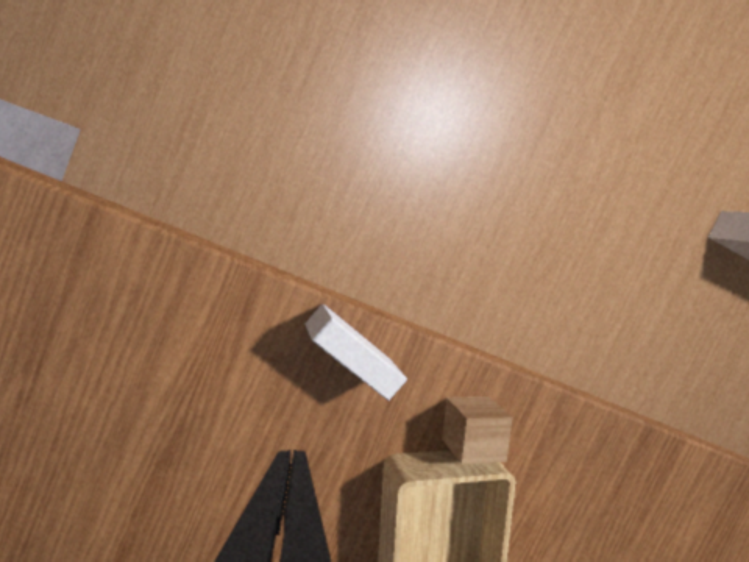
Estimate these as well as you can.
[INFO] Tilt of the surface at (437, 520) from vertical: 90°
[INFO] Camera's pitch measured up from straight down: 19°
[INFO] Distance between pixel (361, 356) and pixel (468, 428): 7.5 cm
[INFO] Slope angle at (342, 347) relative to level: 0°
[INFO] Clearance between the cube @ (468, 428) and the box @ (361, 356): 4.3 cm
